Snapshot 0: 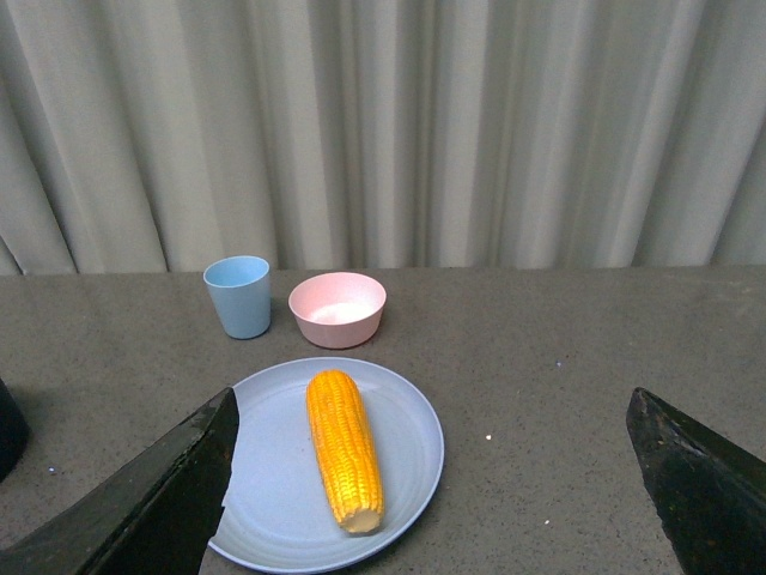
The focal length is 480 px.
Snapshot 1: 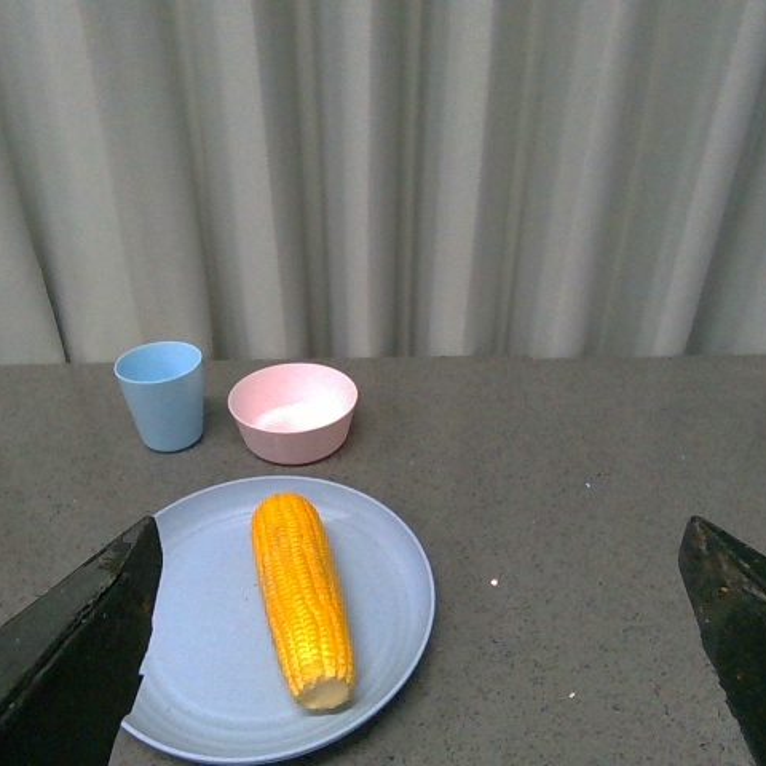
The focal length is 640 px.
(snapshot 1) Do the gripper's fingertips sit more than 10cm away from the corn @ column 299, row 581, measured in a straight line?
Yes.
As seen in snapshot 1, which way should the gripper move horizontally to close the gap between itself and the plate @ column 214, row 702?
Left.
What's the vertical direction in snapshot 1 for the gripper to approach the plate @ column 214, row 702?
Down.
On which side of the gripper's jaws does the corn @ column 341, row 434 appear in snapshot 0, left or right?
Left.
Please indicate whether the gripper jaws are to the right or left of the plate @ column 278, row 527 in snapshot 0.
Right.
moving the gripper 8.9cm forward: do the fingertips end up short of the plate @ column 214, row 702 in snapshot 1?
Yes.
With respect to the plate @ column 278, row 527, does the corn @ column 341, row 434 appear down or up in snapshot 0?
Up.
